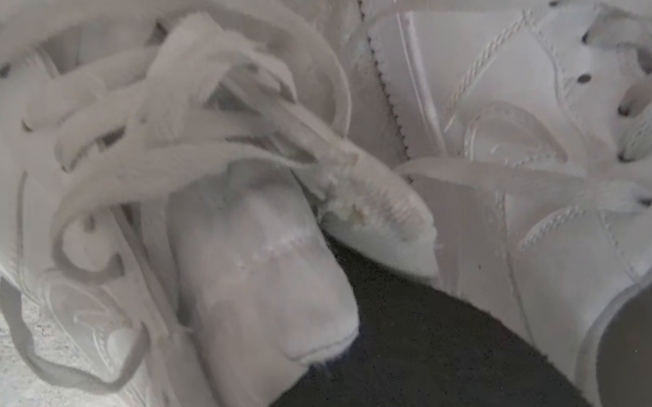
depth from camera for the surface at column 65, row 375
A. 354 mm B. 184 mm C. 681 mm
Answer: B
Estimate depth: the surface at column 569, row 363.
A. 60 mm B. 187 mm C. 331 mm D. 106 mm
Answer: B
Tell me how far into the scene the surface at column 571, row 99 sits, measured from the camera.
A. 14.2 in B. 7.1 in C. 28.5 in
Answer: B
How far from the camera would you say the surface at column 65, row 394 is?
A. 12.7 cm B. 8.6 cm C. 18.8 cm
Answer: C
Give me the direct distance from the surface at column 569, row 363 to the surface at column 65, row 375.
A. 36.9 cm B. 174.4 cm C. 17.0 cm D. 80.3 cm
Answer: C
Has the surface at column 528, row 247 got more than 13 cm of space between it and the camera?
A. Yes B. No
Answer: A
